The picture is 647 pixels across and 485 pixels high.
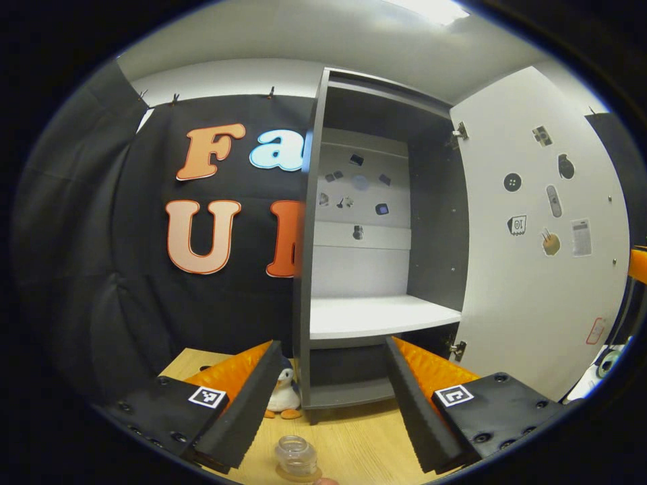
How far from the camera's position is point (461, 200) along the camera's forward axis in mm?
436

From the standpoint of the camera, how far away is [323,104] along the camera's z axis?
335mm

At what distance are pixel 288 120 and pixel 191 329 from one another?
1.10 m

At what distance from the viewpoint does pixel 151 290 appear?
2.200 feet

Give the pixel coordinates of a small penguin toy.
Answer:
[284,398]

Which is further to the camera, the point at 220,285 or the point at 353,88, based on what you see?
the point at 220,285

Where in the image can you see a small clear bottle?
(296, 455)

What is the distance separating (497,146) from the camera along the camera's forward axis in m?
0.29

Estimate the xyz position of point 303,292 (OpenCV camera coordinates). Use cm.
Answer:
(-3.0, 8.4, 31.5)

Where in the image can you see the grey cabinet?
(311, 269)

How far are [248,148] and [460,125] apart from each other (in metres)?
0.77

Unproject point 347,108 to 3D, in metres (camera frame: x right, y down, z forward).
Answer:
(0.063, -0.422, 0.489)

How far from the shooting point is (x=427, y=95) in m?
0.41

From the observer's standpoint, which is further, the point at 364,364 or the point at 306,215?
the point at 364,364

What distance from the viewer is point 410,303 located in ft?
1.73

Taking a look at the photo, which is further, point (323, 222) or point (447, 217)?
point (323, 222)

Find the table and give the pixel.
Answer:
(358, 431)

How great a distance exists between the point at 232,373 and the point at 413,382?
0.314 feet

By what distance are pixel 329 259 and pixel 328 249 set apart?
3.3 centimetres

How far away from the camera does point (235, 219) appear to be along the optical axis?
73.7 centimetres

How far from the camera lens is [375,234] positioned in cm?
64.0
